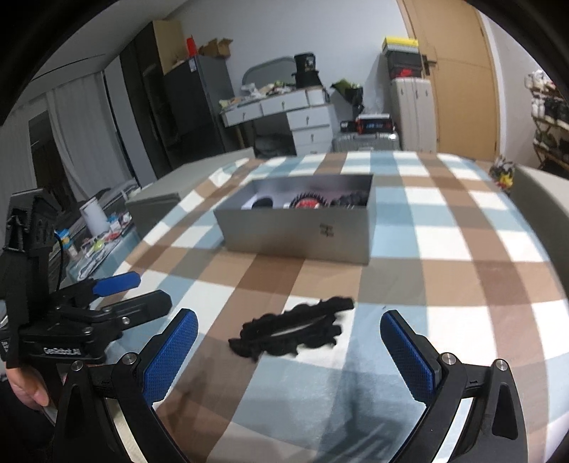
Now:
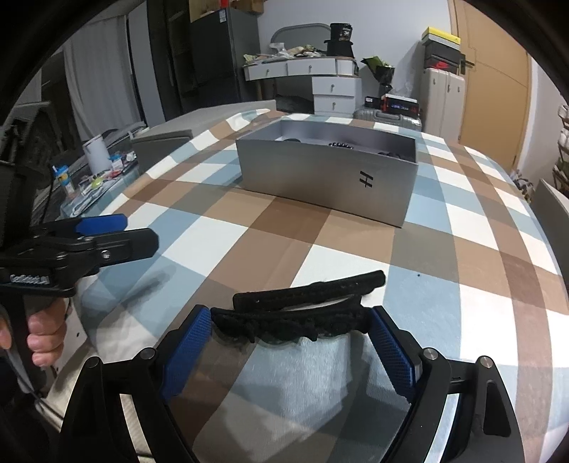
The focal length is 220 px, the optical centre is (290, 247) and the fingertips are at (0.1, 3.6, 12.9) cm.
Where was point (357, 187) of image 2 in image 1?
[321, 238]
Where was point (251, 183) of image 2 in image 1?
[233, 245]
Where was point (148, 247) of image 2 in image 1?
[160, 308]
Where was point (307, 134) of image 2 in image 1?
[278, 189]
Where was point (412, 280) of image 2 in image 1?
[377, 312]
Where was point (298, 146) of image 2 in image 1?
[264, 212]
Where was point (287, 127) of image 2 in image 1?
[259, 185]
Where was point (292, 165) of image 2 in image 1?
[263, 228]
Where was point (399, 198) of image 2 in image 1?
[359, 240]
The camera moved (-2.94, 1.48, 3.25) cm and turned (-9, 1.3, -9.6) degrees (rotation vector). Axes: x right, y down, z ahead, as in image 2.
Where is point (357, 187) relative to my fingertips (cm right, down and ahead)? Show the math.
In image 1: (321, 238)
Lens distortion: too large to triangulate
Estimated depth ≈ 18.3 cm
Right of the camera ≈ 6.0 cm
Down from the camera ≈ -5.3 cm
From the fingertips = (right, down, depth) − fingertips = (6.0, -5.3, 18.3) − (0.1, 3.6, 12.9) = (5.9, -8.9, 5.4) cm
If I closed now, would that point be between the fingertips? no
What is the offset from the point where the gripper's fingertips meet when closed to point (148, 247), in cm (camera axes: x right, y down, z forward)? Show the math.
In image 1: (160, 308)
Lens distortion: too large to triangulate
Estimated depth ≈ 11.4 cm
Right of the camera ≈ -8.7 cm
Down from the camera ≈ 0.0 cm
From the fingertips = (right, down, depth) − fingertips = (-8.7, 0.0, 11.4) − (0.1, 3.6, 12.9) = (-8.8, -3.6, -1.5) cm
If I closed now, would that point be between the fingertips? no
